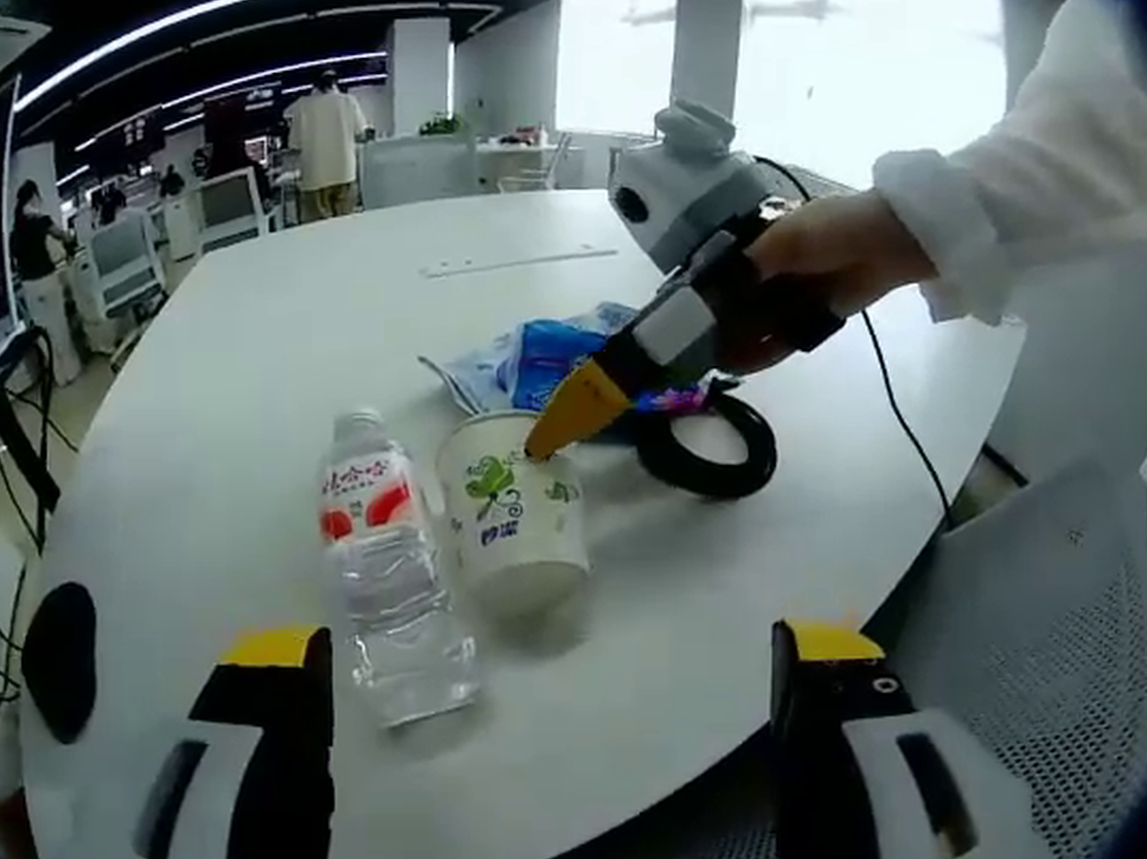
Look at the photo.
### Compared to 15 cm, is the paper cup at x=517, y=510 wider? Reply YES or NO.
NO.

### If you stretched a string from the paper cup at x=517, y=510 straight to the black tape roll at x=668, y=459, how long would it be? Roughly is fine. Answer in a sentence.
Measured point to point, the paper cup at x=517, y=510 and the black tape roll at x=668, y=459 are 13 cm apart.

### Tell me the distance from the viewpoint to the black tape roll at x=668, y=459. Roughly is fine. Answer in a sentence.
The depth of the black tape roll at x=668, y=459 is 28 cm.

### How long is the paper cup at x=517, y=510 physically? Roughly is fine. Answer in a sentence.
A ruler laid along the paper cup at x=517, y=510 would read about 9 cm.

